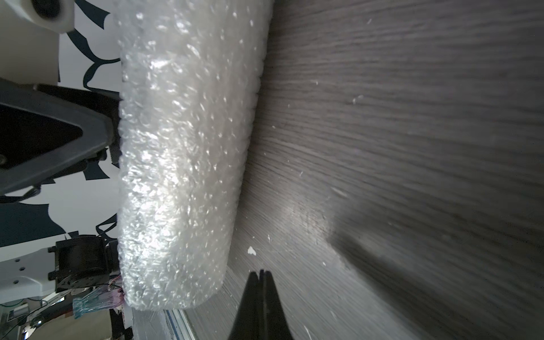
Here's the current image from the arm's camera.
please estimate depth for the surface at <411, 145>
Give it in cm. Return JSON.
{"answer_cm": 7.5}

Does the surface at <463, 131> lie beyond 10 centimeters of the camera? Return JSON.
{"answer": false}

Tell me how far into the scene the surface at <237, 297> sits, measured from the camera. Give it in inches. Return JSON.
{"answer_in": 7.4}

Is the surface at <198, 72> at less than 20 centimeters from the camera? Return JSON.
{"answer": true}

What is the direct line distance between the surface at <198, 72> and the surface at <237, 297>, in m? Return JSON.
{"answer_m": 0.188}

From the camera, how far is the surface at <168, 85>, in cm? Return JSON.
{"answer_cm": 8.7}

